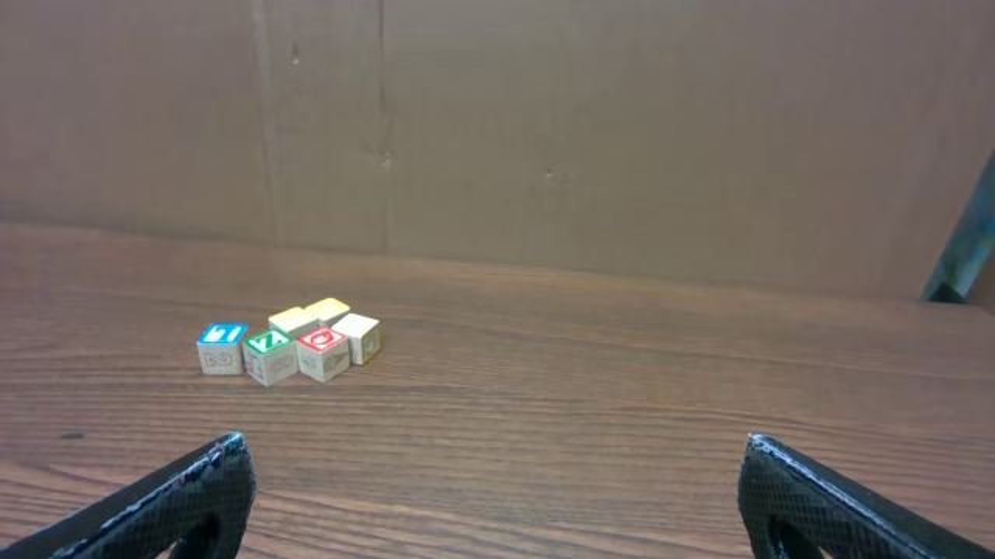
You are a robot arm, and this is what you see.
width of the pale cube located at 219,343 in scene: 0.033 m.
